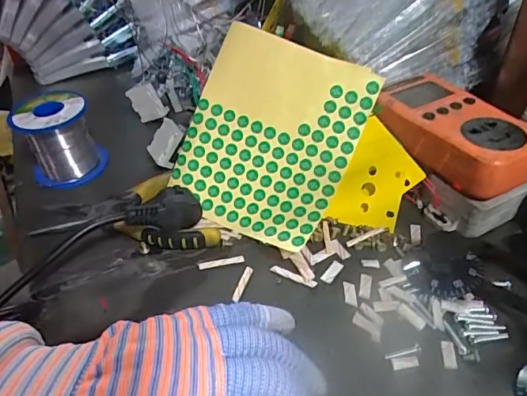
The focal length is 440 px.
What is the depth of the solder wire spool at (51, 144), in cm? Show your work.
Opposite edges: (40, 94), (77, 185)
Actual span ≈ 9.0 cm
Span in pixels = √((77 - 40)² + (185 - 94)²) = 98 px
Depth = focal length · actual span / span in pixels = 440 · 9.0 / 98 = 40.4 cm
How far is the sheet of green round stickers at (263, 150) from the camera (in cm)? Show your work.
Opposite edges: (307, 48), (231, 230)
Actual span ≈ 15.5 cm
Span in pixels = √((307 - 231)² + (230 - 48)²) = 197 px
Depth = focal length · actual span / span in pixels = 440 · 15.5 / 197 = 34.6 cm
